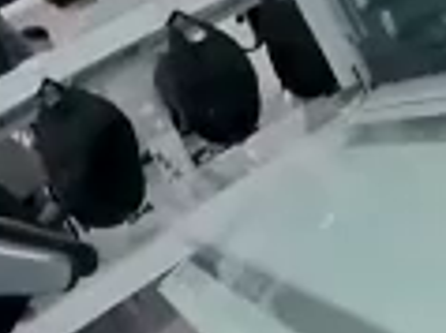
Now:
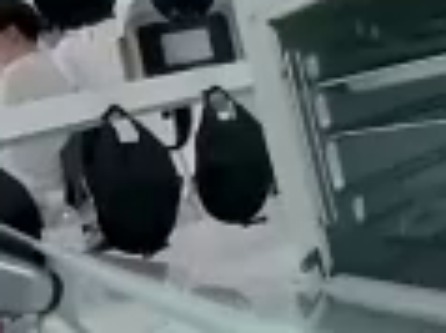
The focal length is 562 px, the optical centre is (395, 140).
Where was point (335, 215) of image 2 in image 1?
[364, 31]
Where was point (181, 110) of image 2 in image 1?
[242, 1]
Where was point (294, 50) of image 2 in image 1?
out of view
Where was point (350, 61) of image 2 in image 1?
out of view
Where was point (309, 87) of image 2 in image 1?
out of view
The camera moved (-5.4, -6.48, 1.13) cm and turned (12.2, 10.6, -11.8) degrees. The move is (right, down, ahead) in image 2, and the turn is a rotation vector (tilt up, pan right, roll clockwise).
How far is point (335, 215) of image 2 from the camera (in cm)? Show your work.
Same point in image 1: (364, 31)
Lens distortion: small
Without the rotation = (364, 31) rotated by (-12.2, -10.6, 11.8) degrees = (270, 136)
Disparity in y = 136 - 215 = -79 px
Pixels from centre = 136 - 140 = -4 px
Depth = (focal length * move down - pixels from centre * move ahead) / disparity = (562 * (-6.48) - (-4) * 1.13) / (-79) = (-3641.76 - (-4.52)) / (-79) = -3637.24 / (-79) = 46.0 cm
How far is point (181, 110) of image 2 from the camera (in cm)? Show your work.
Same point in image 1: (242, 1)
Lens distortion: too large to triangulate
Depth by eye: about 105.7 cm
